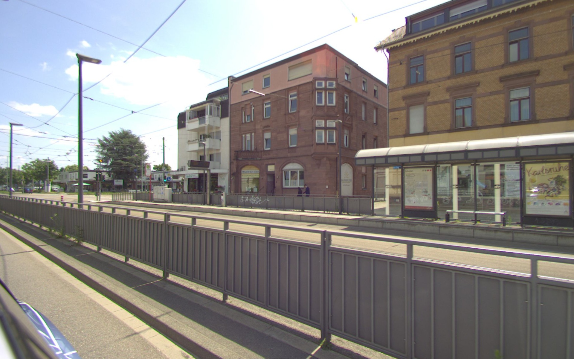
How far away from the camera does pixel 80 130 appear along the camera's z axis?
7638 mm

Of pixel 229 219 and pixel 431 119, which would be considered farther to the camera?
pixel 431 119

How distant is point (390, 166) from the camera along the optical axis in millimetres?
13605

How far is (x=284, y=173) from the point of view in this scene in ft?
101

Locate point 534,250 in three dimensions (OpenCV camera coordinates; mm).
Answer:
(6762, 1864, 7988)

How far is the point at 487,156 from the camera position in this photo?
31.8 feet

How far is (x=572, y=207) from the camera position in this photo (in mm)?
9594

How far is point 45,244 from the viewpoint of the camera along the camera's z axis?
24.6ft

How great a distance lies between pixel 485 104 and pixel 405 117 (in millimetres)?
5078

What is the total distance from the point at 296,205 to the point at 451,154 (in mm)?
8750

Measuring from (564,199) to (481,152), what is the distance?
3037mm

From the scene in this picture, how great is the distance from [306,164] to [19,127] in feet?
68.3

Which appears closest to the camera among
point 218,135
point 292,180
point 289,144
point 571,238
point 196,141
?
point 571,238

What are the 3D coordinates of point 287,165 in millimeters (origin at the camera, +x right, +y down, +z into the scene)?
(524, -1247, 30434)

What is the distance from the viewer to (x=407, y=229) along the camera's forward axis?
1083cm

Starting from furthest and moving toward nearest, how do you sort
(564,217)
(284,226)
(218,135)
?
1. (218,135)
2. (284,226)
3. (564,217)

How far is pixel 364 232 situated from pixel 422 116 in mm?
14555

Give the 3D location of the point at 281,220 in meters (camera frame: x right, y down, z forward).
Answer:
(-0.04, 2.00, 14.80)

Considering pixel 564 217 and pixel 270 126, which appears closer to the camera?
pixel 564 217

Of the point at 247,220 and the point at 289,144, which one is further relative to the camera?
the point at 289,144

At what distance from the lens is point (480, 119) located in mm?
19586

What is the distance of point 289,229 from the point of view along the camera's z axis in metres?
12.3

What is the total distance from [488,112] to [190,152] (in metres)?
32.3
